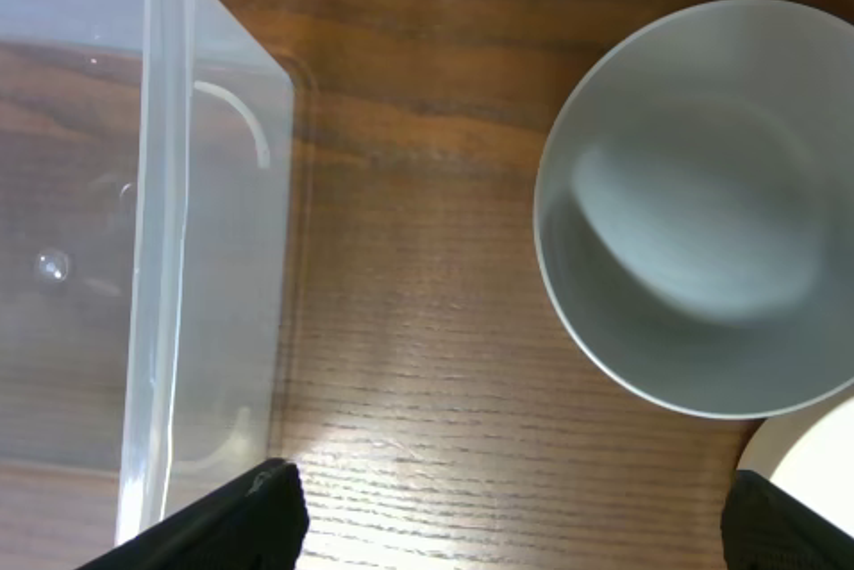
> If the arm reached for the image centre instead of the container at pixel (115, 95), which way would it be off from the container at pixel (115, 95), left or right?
right
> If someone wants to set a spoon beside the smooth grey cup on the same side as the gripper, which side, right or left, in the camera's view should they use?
left
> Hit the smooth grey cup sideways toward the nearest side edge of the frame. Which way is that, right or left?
right
